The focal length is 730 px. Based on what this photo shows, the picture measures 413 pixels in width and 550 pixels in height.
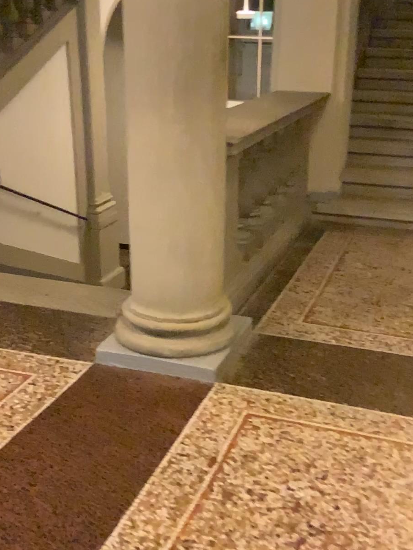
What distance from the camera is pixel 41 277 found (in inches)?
152

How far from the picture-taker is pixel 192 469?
7.65 ft

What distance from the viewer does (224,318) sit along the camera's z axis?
9.74 ft

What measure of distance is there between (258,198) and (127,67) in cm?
146

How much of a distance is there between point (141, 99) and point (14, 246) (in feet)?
4.92

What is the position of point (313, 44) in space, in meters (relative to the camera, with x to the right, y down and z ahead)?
(0.70, -1.52, 4.75)

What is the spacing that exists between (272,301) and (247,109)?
3.21 feet

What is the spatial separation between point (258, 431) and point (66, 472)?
0.67 meters

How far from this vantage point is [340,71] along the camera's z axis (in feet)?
15.9

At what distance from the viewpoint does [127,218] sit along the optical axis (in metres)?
2.83

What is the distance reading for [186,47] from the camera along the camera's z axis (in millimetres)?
2586

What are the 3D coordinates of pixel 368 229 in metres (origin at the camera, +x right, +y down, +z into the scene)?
(1.09, -0.31, 4.88)

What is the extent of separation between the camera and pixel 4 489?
2230 mm

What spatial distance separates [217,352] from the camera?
2.93m

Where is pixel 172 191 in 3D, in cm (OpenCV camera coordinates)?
(-13, -32, 275)

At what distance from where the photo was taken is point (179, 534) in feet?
6.70

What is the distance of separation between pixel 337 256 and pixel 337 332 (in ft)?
3.66

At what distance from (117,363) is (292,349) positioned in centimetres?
75
